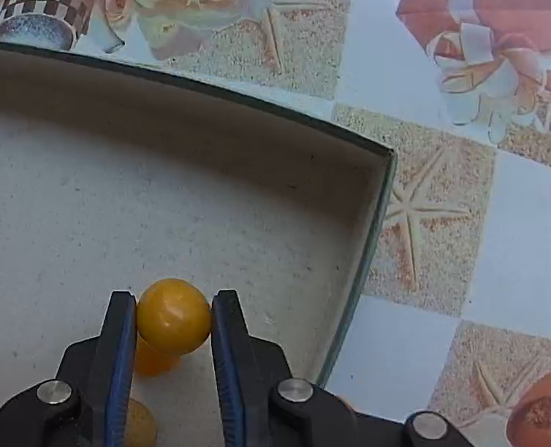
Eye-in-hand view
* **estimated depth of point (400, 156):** 156 mm.
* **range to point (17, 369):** 157 mm.
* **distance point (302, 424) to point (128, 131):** 123 mm.
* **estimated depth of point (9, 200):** 158 mm.
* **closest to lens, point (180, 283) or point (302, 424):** Point (302, 424).
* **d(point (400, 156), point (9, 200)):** 153 mm.
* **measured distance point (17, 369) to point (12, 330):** 17 mm.
